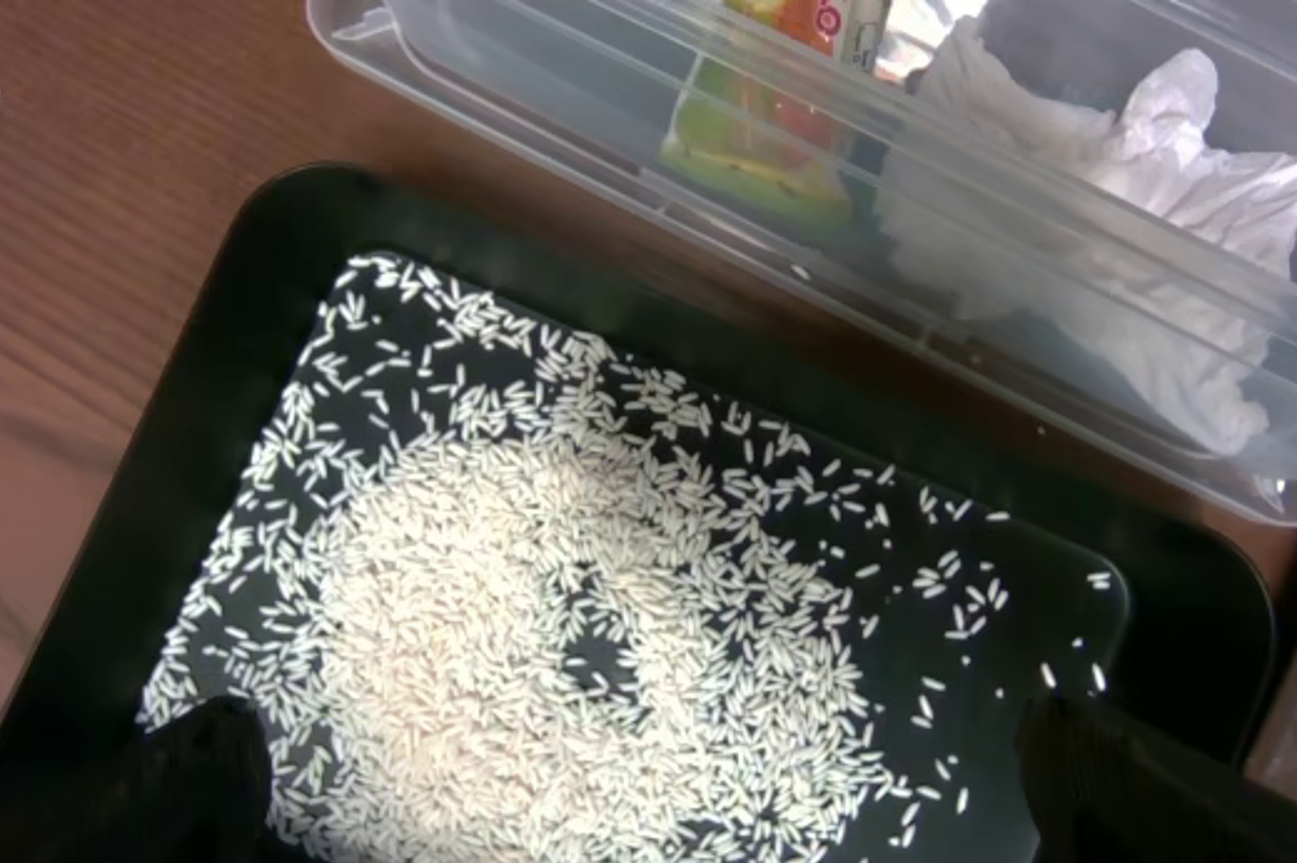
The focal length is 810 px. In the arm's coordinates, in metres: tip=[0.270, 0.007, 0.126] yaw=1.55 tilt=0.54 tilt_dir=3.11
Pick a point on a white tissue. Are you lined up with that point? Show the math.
White tissue: pixel (1238, 198)
Spot straight below the gripper: (625, 611)
Error right in the picture ≈ 0.151 m
Error up in the picture ≈ 0.107 m
Picture right, in the arm's axes = (cos(yaw), sin(yaw)) = (cos(1.55), sin(1.55)) = (0.021, 1.000)
Picture up, in the arm's axes = (-sin(yaw), cos(yaw)) = (-1.000, 0.021)
Move = error right · picture right + error up · picture up = 0.151 · (0.021, 1.000) + 0.107 · (-1.000, 0.021) = (-0.104, 0.153) m
Goal = tip + move = (0.270, 0.007) + (-0.104, 0.153) = (0.166, 0.160) m
Length of the move = √((-0.104)² + 0.153²) = 0.185 m
Lined up (within 0.02 m)? 0.185 ≥ 0.02, so no
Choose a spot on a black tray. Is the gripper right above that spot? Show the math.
Black tray: pixel (327, 213)
Spot straight below the gripper: (625, 611)
Error right in the picture ≈ -0.080 m
Error up in the picture ≈ 0.106 m
Picture right, in the arm's axes = (cos(yaw), sin(yaw)) = (cos(1.55), sin(1.55)) = (0.021, 1.000)
Picture up, in the arm's axes = (-sin(yaw), cos(yaw)) = (-1.000, 0.021)
Move = error right · picture right + error up · picture up = -0.080 · (0.021, 1.000) + 0.106 · (-1.000, 0.021) = (-0.108, -0.078) m
Goal = tip + move = (0.270, 0.007) + (-0.108, -0.078) = (0.162, -0.071) m
Length of the move = √((-0.108)² + (-0.078)²) = 0.133 m
Lined up (within 0.02 m)? 0.133 ≥ 0.02, so no
